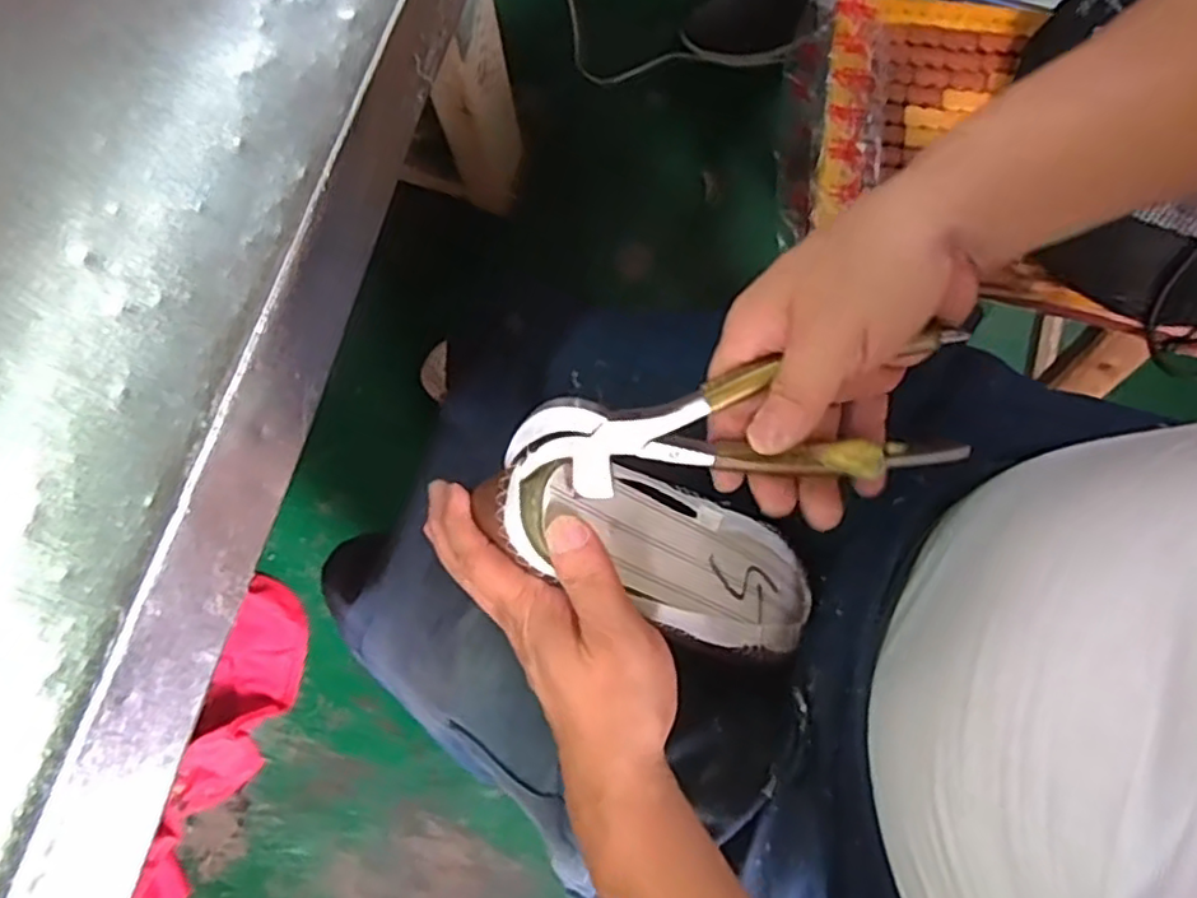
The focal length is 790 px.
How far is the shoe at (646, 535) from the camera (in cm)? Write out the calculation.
Opposite edges: (484, 483), (807, 619)
Actual size across the view ≈ 18.3 cm
Size in pixels = √((807 − 484)² + (619 − 483)²) = 350 px
Distance = focal length × actual size / size in pixels = 790 × 18.3 / 350 = 41.3 cm
